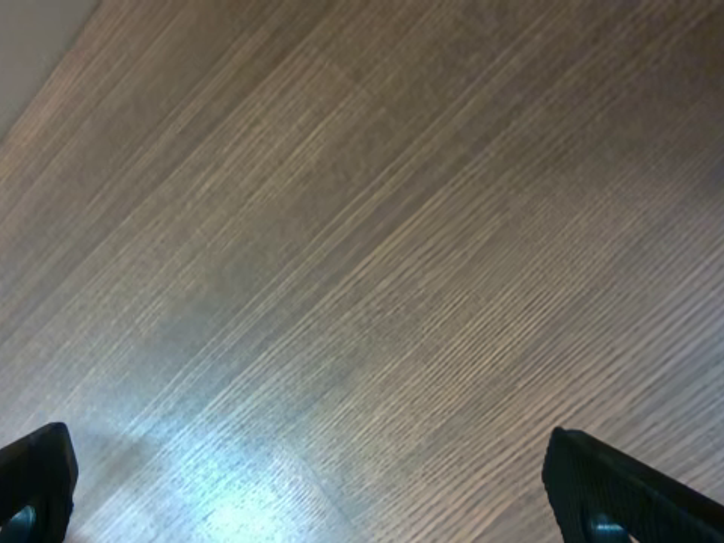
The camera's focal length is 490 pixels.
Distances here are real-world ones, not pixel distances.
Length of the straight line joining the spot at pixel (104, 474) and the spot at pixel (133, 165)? About 19.6 cm, straight-line.
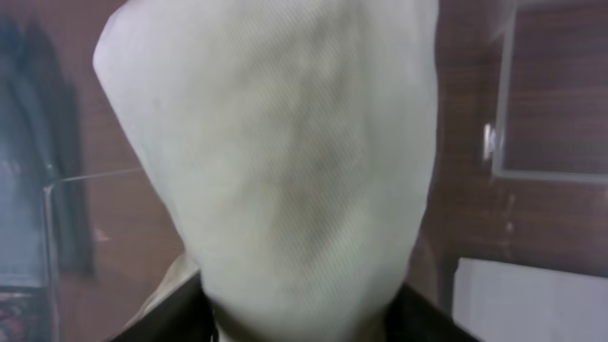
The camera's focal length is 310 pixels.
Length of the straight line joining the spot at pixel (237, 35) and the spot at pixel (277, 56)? About 1.0 cm, straight-line.
